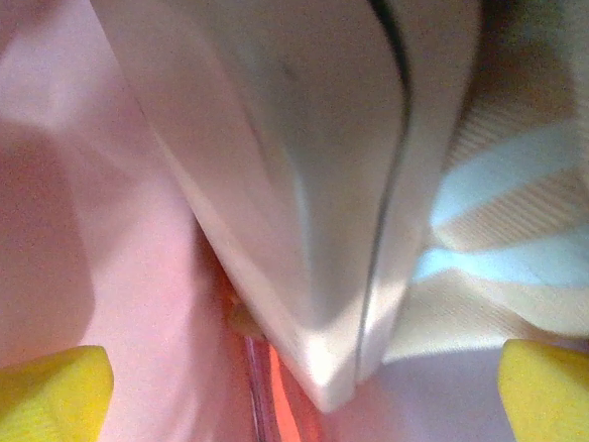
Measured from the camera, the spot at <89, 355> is 0.086 m away.
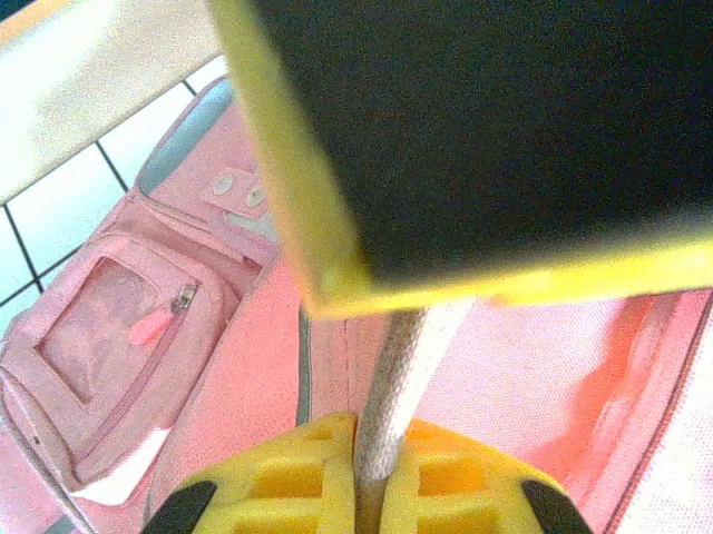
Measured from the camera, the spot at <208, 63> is 0.419 m away.
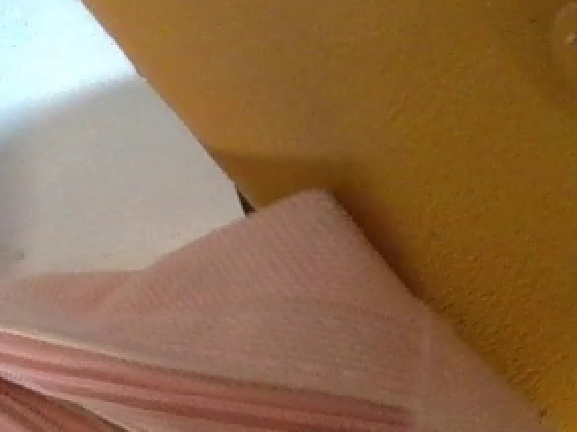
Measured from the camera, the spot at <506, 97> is 0.075 m away.
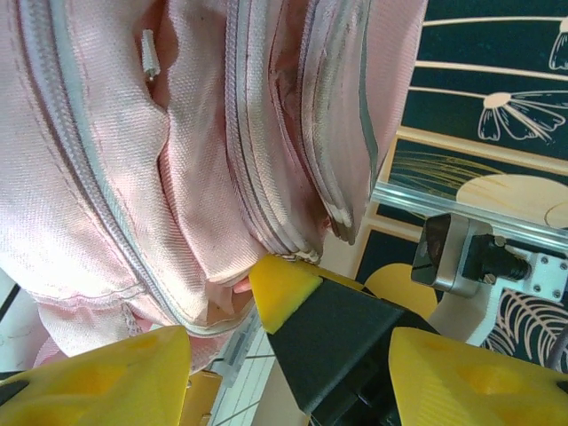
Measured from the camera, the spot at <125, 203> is 0.109 m away.
